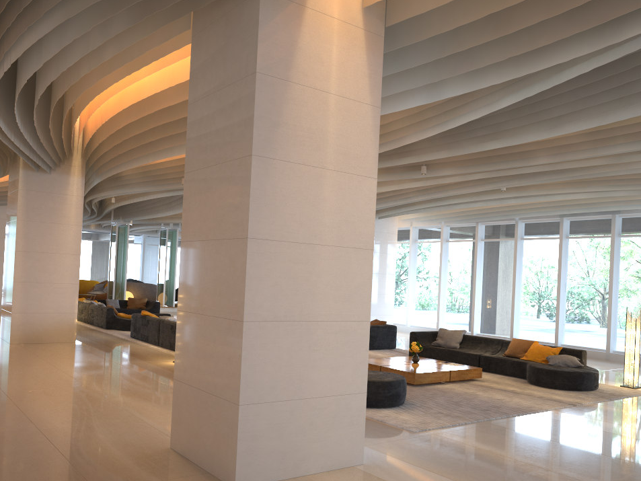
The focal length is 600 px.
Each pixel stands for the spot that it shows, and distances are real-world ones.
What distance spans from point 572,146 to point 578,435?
13.3 feet

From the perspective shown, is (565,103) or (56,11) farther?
(565,103)

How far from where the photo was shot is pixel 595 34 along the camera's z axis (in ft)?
15.5

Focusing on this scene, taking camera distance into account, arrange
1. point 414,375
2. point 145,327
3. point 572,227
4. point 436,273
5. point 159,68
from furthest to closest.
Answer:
point 436,273 → point 572,227 → point 145,327 → point 414,375 → point 159,68

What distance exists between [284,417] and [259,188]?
1795 millimetres

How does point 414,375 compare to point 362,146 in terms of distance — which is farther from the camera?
point 414,375

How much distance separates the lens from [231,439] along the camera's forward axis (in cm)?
447

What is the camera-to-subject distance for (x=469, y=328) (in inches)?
693

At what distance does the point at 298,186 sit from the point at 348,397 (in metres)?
1.82

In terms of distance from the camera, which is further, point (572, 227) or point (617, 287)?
point (572, 227)

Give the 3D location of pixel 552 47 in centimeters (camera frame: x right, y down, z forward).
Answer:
(197, -164, 509)

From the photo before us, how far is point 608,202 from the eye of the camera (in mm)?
13333

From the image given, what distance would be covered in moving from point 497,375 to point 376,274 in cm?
754

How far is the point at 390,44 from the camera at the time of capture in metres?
5.64

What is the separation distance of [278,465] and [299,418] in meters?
0.40

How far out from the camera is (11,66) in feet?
30.3

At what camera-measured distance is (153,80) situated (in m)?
8.08

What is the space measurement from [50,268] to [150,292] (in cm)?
1390

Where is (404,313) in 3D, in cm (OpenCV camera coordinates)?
(283, 245, 1989)

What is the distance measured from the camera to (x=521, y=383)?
32.3 ft

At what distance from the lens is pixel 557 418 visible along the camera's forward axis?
728 centimetres

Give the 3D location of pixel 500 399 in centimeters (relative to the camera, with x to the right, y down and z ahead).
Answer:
(256, 226, 832)

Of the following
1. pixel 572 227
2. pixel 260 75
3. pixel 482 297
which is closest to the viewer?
pixel 260 75
